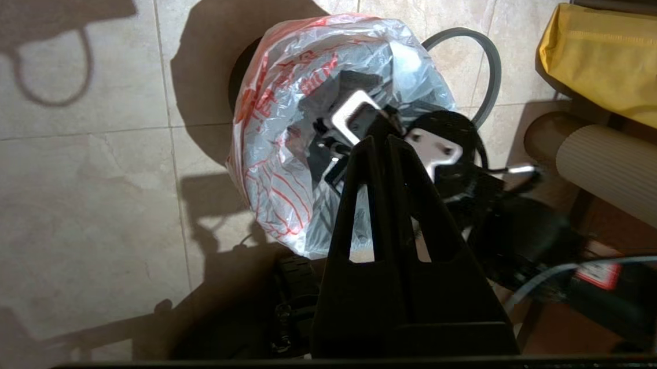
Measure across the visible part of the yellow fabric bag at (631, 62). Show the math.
Physical size ~ 19.4 cm
Opposite edges: (625, 116), (638, 15)
Size in pixels = sqrt((638 - 625)**2 + (116 - 15)**2) = 102 px
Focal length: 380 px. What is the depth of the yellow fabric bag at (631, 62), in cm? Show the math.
Distance = focal length * physical size / size in pixels = 380 * 19.4 / 102 = 72.3 cm
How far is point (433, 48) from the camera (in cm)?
71.6
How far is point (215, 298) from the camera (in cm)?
76.9
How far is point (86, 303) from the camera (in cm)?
65.8
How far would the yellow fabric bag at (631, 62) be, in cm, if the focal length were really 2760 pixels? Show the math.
Distance = focal length * physical size / size in pixels = 2760 * 19.4 / 102 = 524.9 cm
